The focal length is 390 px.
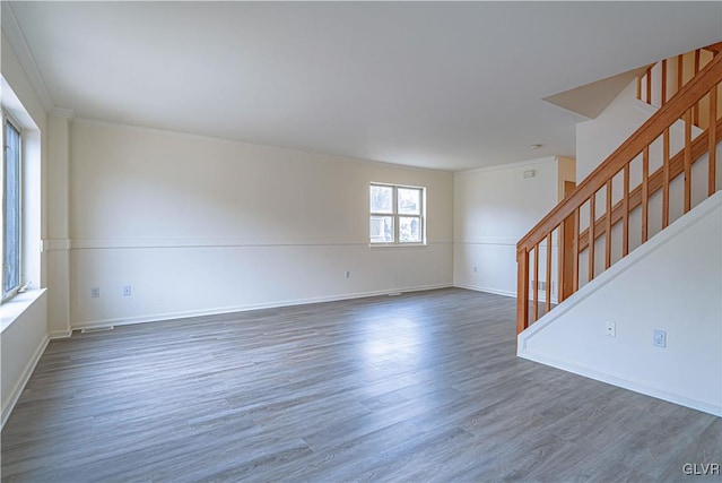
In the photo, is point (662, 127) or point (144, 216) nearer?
point (662, 127)

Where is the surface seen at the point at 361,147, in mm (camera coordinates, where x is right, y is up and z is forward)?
(1, 1347, 5555)

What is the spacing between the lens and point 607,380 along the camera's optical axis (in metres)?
2.83

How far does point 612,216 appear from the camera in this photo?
3.46 m

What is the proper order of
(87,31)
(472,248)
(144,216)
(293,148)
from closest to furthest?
(87,31) < (144,216) < (293,148) < (472,248)

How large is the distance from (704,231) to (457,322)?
2.70 metres

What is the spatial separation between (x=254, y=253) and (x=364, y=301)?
6.16 ft

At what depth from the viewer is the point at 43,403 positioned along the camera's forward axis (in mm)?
2470

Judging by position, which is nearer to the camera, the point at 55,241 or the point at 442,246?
the point at 55,241

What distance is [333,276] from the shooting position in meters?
6.23

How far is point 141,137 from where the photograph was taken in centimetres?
463

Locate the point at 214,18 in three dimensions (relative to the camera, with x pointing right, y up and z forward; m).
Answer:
(-0.85, 1.28, 2.23)

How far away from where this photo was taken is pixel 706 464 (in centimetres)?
183

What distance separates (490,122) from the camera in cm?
428

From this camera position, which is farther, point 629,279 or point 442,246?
point 442,246

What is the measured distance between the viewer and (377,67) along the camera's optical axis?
113 inches

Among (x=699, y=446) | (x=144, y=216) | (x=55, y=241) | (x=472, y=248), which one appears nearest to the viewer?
(x=699, y=446)

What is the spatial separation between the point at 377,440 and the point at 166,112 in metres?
3.70

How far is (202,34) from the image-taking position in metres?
2.40

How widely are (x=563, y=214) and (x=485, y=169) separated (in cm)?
411

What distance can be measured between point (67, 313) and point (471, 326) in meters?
4.39

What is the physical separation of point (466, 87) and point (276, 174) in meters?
3.18

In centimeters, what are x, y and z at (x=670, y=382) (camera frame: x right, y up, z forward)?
(203, -93, 253)
